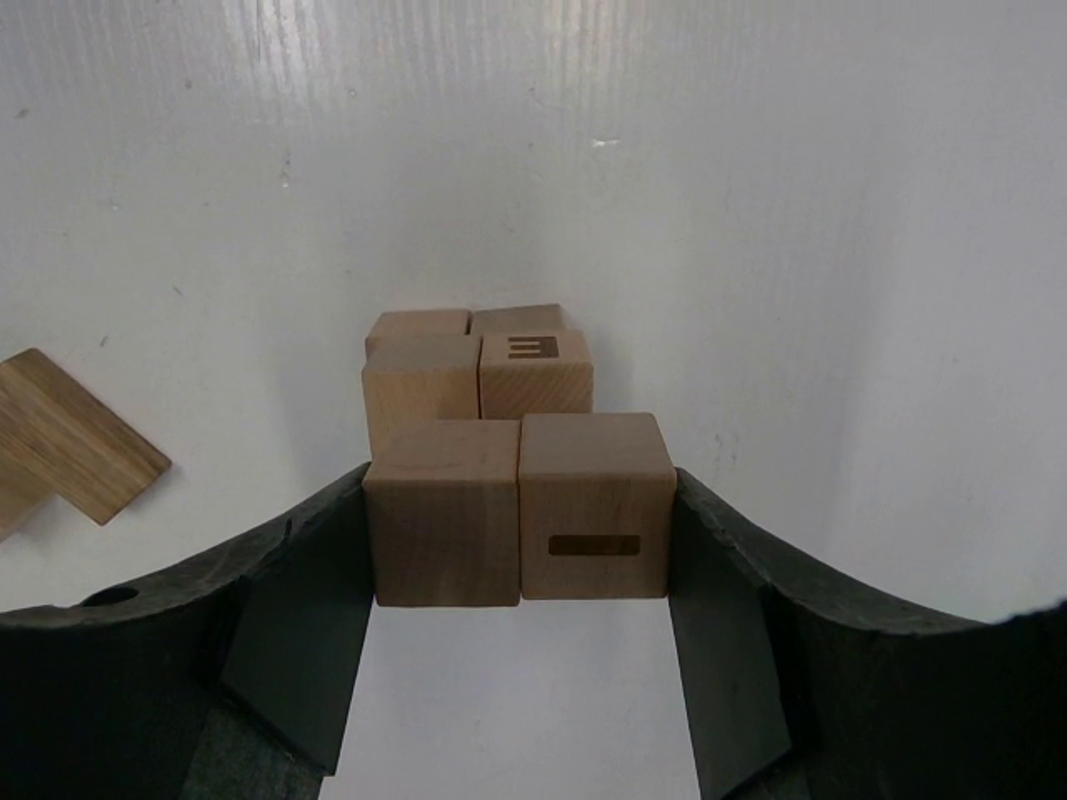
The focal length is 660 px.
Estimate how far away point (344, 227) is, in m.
0.211
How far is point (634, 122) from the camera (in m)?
0.202
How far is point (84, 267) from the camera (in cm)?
21.2
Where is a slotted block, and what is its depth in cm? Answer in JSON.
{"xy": [442, 320], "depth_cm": 21.3}
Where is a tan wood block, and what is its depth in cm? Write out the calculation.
Position in the image: (539, 370)
Edges: (479, 378), (592, 371)
Size in pixels = √((592 − 479)² + (378 − 371)²) = 113 px
Real size ≈ 2.9 cm
Distance from the camera = focal length × real size / size in pixels = 660 × 2.9 / 113 = 16.9 cm
